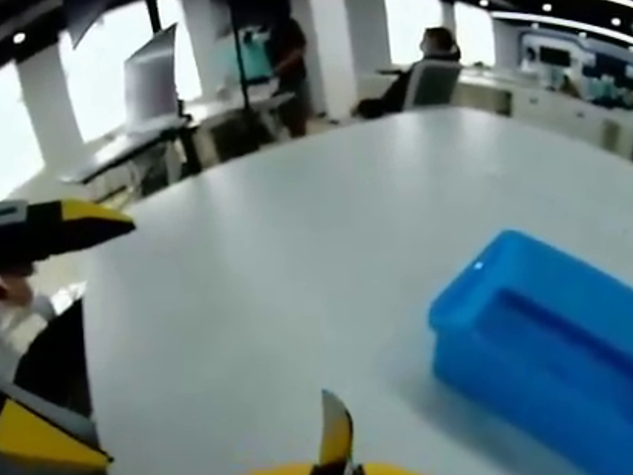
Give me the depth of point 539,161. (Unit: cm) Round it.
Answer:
52cm.
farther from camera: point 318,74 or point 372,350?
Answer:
Point 318,74.
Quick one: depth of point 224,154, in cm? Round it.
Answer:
244cm.
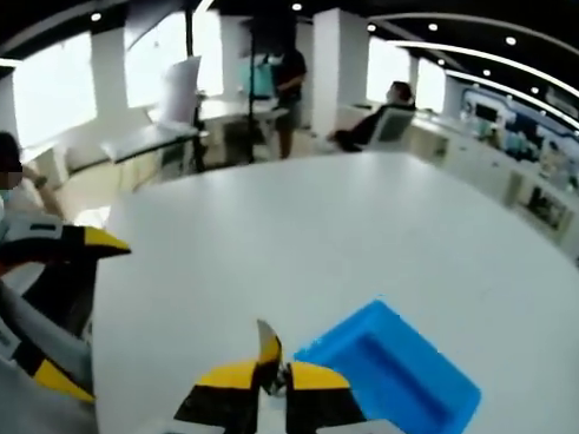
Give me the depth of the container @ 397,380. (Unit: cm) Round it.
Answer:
22cm.
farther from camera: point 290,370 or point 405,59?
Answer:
Point 405,59.
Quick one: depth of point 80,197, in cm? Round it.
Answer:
221cm.
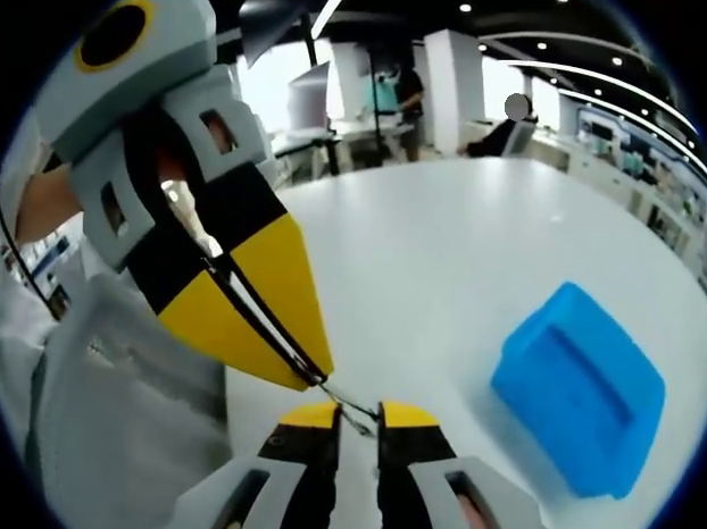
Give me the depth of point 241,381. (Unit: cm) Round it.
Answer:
19cm.
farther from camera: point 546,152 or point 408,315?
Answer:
Point 546,152.
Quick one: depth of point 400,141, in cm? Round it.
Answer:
223cm.
